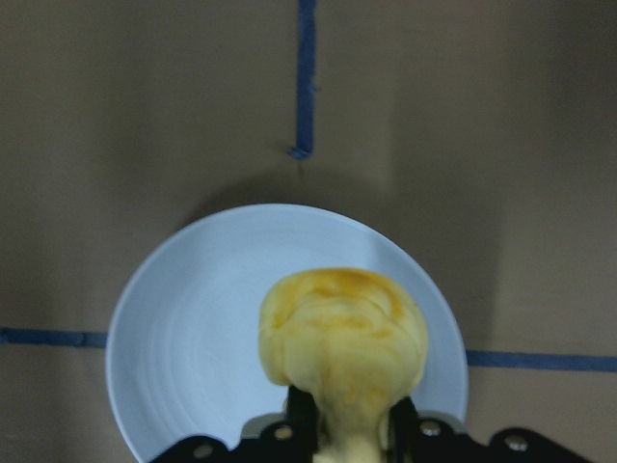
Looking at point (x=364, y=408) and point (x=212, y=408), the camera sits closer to point (x=364, y=408).
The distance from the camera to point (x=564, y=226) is 25 cm.
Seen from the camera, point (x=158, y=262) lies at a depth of 24 cm.
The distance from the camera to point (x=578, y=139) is 24 cm.
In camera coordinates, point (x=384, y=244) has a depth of 23 cm.
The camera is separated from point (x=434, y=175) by 24 cm.
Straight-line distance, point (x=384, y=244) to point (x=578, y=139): 12 cm.
